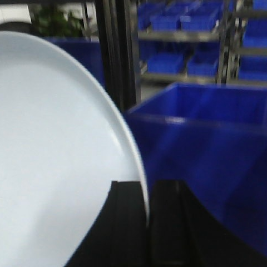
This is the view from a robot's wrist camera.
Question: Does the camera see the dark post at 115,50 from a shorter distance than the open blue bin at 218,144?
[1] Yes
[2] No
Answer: 2

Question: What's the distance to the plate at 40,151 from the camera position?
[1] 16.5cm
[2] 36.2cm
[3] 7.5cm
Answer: 1

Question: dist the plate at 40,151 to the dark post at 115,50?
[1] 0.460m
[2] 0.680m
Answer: 2

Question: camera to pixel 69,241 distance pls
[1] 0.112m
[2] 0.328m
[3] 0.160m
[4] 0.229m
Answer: 3

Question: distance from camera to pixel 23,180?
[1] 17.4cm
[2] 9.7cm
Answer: 1

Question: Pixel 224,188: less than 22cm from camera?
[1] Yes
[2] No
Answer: 2

